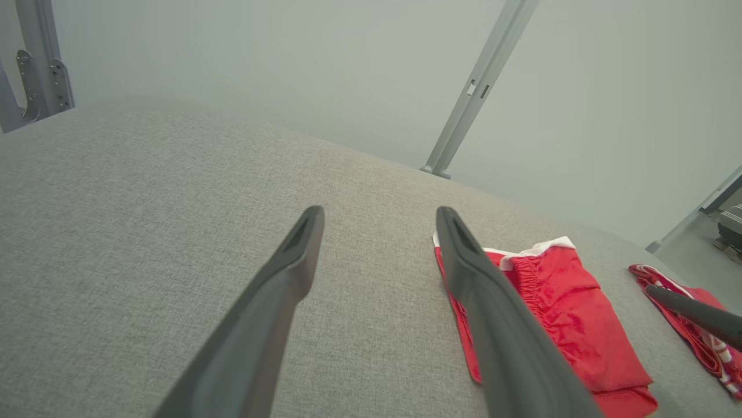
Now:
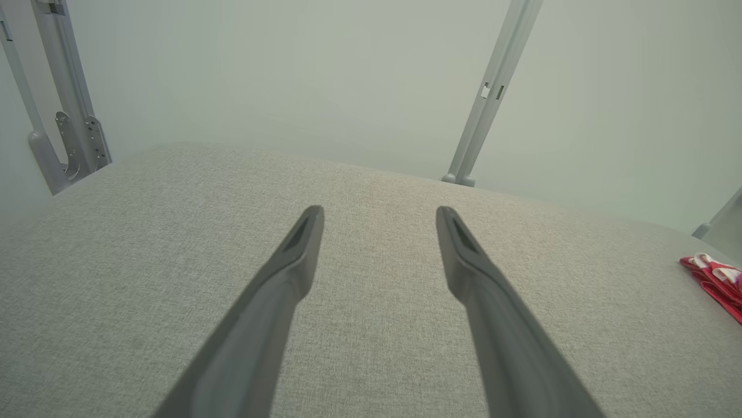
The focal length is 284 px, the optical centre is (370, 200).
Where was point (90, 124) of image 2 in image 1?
[55, 68]
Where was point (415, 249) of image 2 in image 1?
[382, 227]
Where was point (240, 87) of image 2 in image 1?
[223, 49]
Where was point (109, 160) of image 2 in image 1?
[71, 106]
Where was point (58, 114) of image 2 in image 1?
[20, 52]
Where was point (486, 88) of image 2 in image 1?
[471, 85]
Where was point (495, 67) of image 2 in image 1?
[483, 65]
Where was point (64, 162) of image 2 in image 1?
[22, 106]
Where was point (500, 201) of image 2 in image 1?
[471, 194]
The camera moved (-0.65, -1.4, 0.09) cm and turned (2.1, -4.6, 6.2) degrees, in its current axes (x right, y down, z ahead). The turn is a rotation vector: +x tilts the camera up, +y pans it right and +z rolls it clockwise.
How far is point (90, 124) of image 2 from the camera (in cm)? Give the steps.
In image 1: (55, 68)
Lens distortion: too large to triangulate
Depth ≈ 67.5 cm
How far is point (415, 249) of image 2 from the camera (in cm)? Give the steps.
In image 1: (382, 227)
Lens distortion: small
Without the rotation = (382, 227) rotated by (-2.1, 4.6, -6.2) degrees = (408, 235)
Disparity in y = 235 - 249 = -14 px
Pixels from centre = 235 - 200 = 35 px
Depth = (focal length * move down - pixels from centre * move ahead) / disparity = (284 * (-1.4) - 35 * 0.09) / (-14) = (-397.6 - 3.15) / (-14) = -400.75 / (-14) = 28.6 cm
